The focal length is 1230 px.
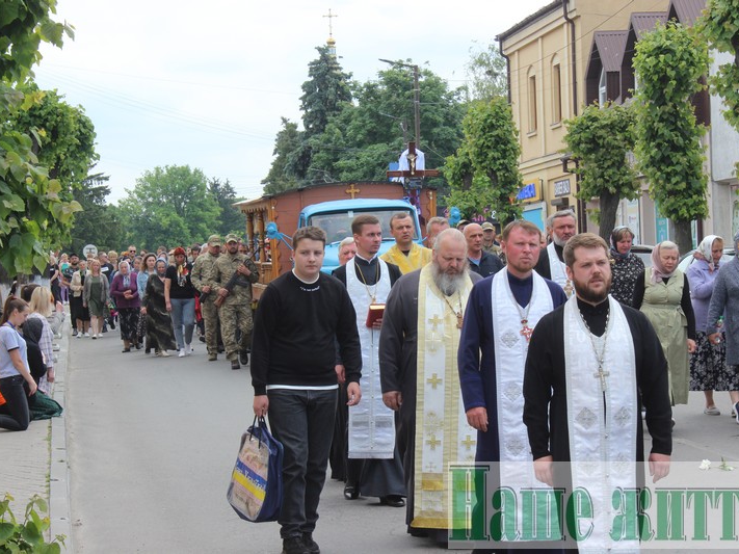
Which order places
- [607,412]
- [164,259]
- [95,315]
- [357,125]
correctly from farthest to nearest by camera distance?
1. [357,125]
2. [95,315]
3. [164,259]
4. [607,412]

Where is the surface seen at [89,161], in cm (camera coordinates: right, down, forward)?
(-664, -274, 2921)

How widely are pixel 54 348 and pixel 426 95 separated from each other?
165 ft

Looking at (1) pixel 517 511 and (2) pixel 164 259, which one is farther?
(2) pixel 164 259

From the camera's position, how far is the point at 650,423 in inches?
214

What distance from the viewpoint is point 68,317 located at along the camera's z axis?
38.7 m

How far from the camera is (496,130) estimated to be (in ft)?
124

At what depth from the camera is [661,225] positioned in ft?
113

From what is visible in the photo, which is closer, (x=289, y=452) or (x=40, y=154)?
(x=289, y=452)

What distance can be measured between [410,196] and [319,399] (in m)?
14.4

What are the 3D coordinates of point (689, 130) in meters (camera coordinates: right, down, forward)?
(6.46, -2.96, 24.81)

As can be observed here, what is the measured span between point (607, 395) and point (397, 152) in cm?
6313

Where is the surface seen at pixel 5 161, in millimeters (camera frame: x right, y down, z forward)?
(-1729, -549, 5848)

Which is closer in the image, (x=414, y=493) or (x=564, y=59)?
(x=414, y=493)

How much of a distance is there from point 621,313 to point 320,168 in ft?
224

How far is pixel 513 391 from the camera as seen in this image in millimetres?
6718

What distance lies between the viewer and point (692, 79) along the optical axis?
958 inches

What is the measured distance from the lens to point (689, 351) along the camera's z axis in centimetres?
1176

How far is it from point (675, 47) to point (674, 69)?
441 millimetres

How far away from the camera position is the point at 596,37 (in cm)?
3750

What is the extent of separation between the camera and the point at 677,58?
23951 millimetres

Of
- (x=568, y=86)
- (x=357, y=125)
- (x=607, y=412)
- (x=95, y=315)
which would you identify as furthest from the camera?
(x=357, y=125)

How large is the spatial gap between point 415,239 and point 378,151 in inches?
1912
